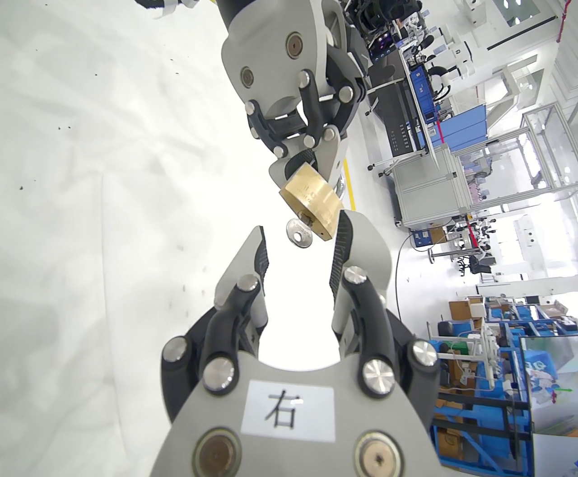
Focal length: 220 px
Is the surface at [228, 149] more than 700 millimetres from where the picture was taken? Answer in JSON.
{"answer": false}
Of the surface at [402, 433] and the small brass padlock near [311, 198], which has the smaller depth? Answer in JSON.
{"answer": "surface at [402, 433]"}
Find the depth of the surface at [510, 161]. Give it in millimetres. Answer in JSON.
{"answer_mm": 2359}
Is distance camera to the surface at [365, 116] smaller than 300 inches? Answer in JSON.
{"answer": true}
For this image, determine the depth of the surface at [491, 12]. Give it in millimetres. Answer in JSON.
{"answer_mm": 4165}
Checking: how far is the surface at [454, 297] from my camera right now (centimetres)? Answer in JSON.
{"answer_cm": 473.3}
